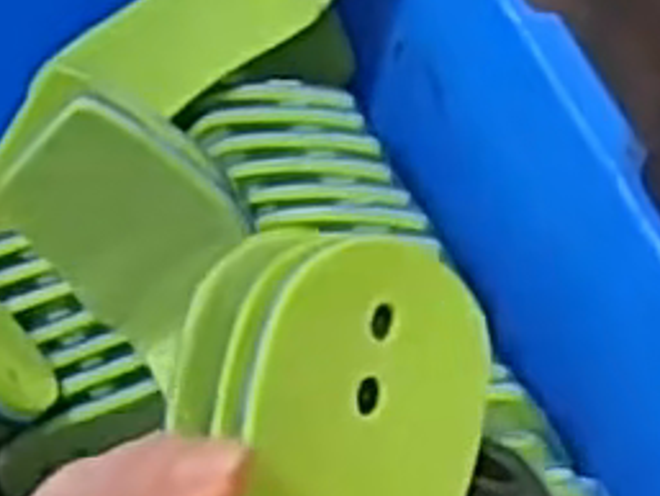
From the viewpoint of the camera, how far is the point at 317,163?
2.147ft

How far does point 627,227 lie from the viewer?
1.799ft

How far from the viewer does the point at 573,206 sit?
0.580 metres

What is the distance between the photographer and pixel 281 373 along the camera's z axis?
0.332 m

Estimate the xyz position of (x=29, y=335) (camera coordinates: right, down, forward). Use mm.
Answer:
(-129, 37, 674)

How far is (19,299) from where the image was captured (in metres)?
0.689

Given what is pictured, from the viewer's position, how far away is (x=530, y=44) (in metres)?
0.578

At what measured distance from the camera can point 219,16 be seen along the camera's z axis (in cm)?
64.7

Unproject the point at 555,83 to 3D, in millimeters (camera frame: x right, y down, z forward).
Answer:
(88, -64, 567)

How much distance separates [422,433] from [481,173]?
31.1cm

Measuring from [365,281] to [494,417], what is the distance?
0.252 meters

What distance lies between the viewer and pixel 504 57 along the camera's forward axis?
59.6cm

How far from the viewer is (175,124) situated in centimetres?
66.0

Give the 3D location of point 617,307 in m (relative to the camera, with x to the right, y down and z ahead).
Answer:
(0.111, 0.023, 0.566)
